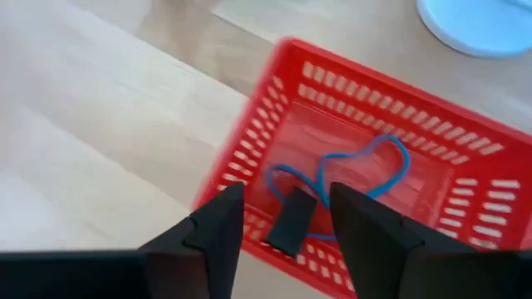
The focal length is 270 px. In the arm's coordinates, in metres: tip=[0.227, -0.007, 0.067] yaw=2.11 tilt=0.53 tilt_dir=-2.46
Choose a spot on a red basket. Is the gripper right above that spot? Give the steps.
Red basket: pixel (248, 149)
Spot straight below the gripper: (290, 194)
Gap right in the image ≈ -0.025 m
Gap up in the image ≈ 0.027 m
Image right, in the arm's axes = (cos(yaw), sin(yaw)) = (cos(2.11), sin(2.11)) = (-0.513, 0.858)
Image up, in the arm's axes = (-sin(yaw), cos(yaw)) = (-0.858, -0.513)
Move = gap right · image right + gap up · image up = -0.025 · (-0.513, 0.858) + 0.027 · (-0.858, -0.513) = (-0.010, -0.035) m
Goal = tip + move = (0.227, -0.007) + (-0.010, -0.035) = (0.217, -0.042) m
Length of the move = √((-0.010)² + (-0.035)²) = 0.036 m
Lined up (within 0.02 m)? 0.036 ≥ 0.02, so no
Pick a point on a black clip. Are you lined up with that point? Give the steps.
Black clip: pixel (293, 223)
Spot straight below the gripper: (290, 194)
Gap right in the image ≈ 0.001 m
Gap up in the image ≈ -0.016 m
Image right, in the arm's axes = (cos(yaw), sin(yaw)) = (cos(2.11), sin(2.11)) = (-0.513, 0.858)
Image up, in the arm's axes = (-sin(yaw), cos(yaw)) = (-0.858, -0.513)
Move = gap right · image right + gap up · image up = 0.001 · (-0.513, 0.858) + (-0.016) · (-0.858, -0.513) = (0.013, 0.009) m
Goal = tip + move = (0.227, -0.007) + (0.013, 0.009) = (0.240, 0.002) m
Length of the move = √(0.013² + 0.009²) = 0.016 m
Lined up (within 0.02 m)? 0.016 < 0.02, so yes
